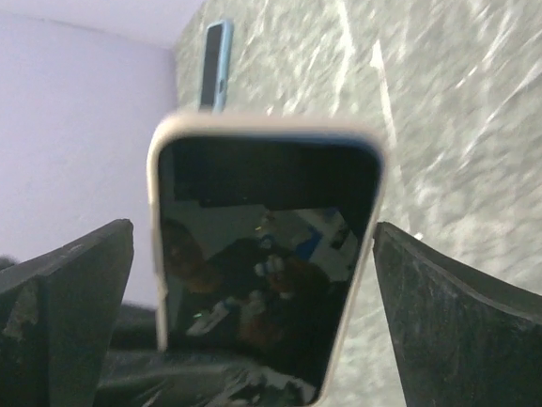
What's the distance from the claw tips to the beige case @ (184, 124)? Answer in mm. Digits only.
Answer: 51
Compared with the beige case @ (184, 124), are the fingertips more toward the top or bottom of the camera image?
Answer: bottom
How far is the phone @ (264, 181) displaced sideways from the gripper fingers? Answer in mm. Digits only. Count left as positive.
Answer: -5
